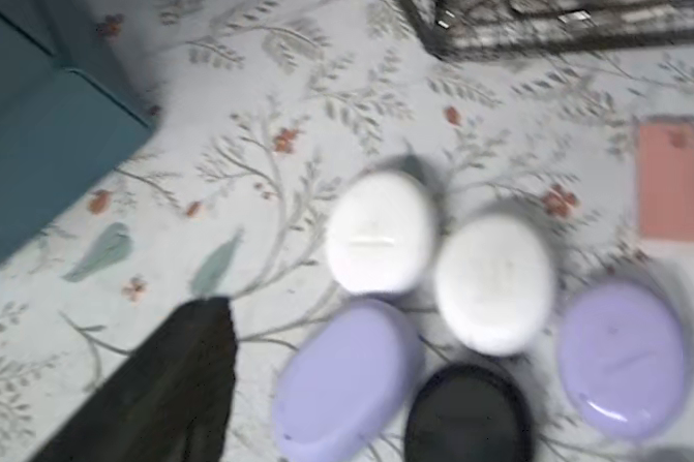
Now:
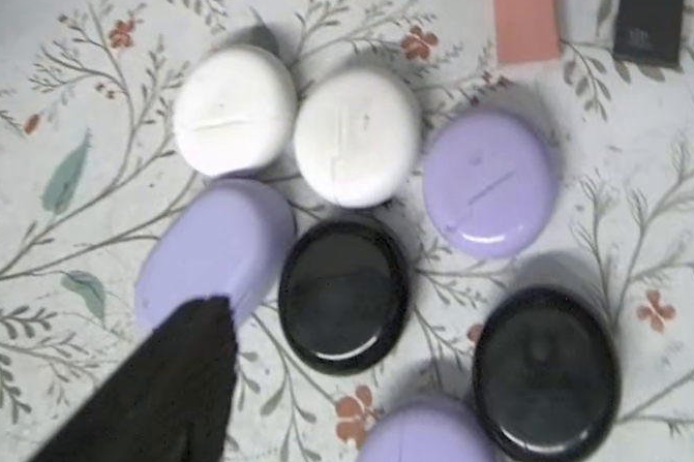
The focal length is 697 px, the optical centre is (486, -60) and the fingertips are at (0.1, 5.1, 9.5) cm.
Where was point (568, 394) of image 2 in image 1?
out of view
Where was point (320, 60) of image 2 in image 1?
[462, 199]
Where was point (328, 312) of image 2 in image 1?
[455, 460]
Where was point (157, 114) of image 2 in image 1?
[306, 222]
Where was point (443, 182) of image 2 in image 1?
[577, 346]
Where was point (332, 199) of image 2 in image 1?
[465, 341]
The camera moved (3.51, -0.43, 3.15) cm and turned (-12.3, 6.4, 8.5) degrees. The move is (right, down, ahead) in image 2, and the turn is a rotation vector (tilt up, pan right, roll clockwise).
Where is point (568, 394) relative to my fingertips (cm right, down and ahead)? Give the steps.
Match in image 1: out of view, so can't triangulate
Estimated depth ~ 22.1 cm
Right of the camera ~ 2.6 cm
Down from the camera ~ 13.5 cm
Offset = (right, down, depth) - fingertips = (2.6, 13.5, 22.1) - (0.1, 5.1, 9.5) = (2.5, 8.4, 12.6) cm
Would closing now pinch that exact spot? no
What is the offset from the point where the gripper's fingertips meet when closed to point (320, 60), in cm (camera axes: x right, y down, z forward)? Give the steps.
Match in image 1: (462, 199)
Lens distortion: small
Without the rotation = (462, 199) rotated by (12.3, -6.4, -8.5) degrees = (413, 47)
Shift in x = 413 - 320 = 93 px
Pixels from centre = 413 - 486 = -73 px
Depth = (focal length * move right - pixels from centre * move ahead) / shift = (697 * 3.51 - (-73) * 3.15) / 93 = (2446.47 - (-229.95)) / 93 = 2676.42 / 93 = 28.8 cm
Right of the camera ~ -6.9 cm
Down from the camera ~ 4.6 cm
Offset = (right, down, depth) - fingertips = (-6.9, 4.6, 28.8) - (0.1, 5.1, 9.5) = (-7.0, -0.5, 19.3) cm
Would closing now pinch that exact spot? no
